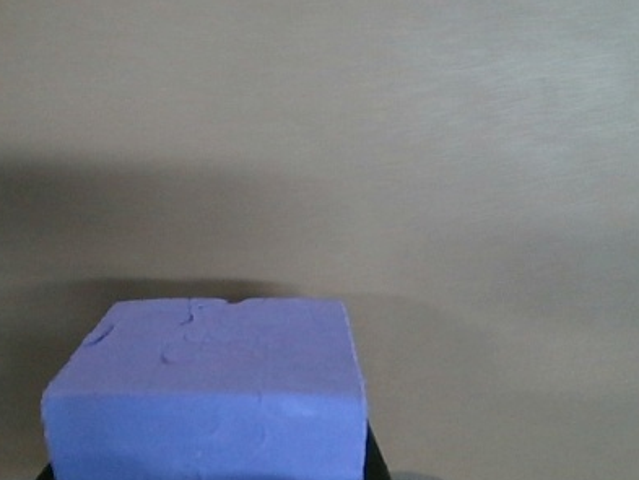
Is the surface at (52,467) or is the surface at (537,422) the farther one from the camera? the surface at (537,422)
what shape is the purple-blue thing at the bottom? Rectangular block
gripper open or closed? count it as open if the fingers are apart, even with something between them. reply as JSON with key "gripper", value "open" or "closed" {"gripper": "open"}
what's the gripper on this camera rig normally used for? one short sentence It's used to grab and hold objects.
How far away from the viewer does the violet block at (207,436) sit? 115 mm
